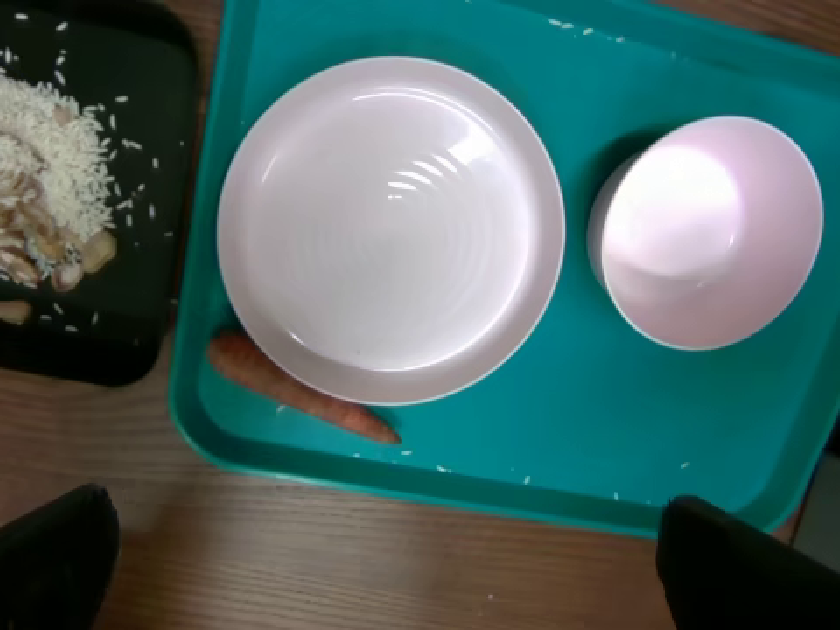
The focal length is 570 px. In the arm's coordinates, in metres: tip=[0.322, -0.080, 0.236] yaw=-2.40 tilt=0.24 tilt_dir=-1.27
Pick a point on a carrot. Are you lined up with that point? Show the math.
Carrot: pixel (238, 359)
Where the gripper would land: (344, 278)
Gap right in the image ≈ -0.059 m
Gap up in the image ≈ -0.042 m
Image right, in the arm's axes = (cos(yaw), sin(yaw)) = (cos(-2.40), sin(-2.40)) = (-0.737, -0.675)
Image up, in the arm's axes = (-sin(yaw), cos(yaw)) = (0.675, -0.737)
Move = gap right × image right + gap up × image up = -0.059 × (-0.737, -0.675) + (-0.042) × (0.675, -0.737) = (0.015, 0.071) m
Target = tip + move = (0.322, -0.080) + (0.015, 0.071) = (0.337, -0.009) m
Distance to move = √(0.015² + 0.071²) = 0.073 m
Lined up (within 0.02 m)? 0.073 ≥ 0.02, so no
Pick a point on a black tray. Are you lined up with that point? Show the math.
Black tray: pixel (126, 42)
Where the gripper would land: (344, 278)
Gap right in the image ≈ -0.109 m
Gap up in the image ≈ 0.122 m
Image right, in the arm's axes = (cos(yaw), sin(yaw)) = (cos(-2.40), sin(-2.40)) = (-0.737, -0.675)
Image up, in the arm's axes = (-sin(yaw), cos(yaw)) = (0.675, -0.737)
Move = gap right × image right + gap up × image up = -0.109 × (-0.737, -0.675) + 0.122 × (0.675, -0.737) = (0.163, -0.016) m
Target = tip + move = (0.322, -0.080) + (0.163, -0.016) = (0.485, -0.096) m
Distance to move = √(0.163² + (-0.016)²) = 0.164 m
Lined up (within 0.02 m)? 0.164 ≥ 0.02, so no
